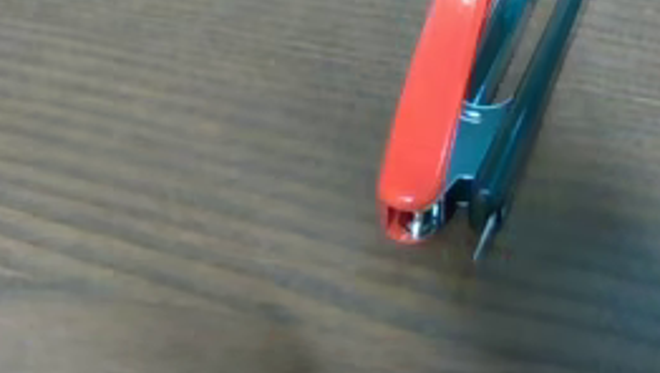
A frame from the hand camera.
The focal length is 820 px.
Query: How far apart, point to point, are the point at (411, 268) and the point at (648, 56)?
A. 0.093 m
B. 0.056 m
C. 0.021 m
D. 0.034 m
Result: A.
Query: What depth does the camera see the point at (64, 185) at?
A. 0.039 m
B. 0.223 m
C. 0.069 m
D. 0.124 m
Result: B.
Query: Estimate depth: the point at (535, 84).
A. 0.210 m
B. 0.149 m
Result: A.
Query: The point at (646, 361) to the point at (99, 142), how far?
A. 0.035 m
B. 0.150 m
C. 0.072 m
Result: B.
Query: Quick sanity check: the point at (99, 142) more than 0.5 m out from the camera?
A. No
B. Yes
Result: A.
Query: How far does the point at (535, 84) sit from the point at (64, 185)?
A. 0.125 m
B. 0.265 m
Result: A.
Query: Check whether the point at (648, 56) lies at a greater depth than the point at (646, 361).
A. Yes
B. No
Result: A.
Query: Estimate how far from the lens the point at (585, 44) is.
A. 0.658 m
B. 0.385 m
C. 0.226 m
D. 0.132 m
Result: C.
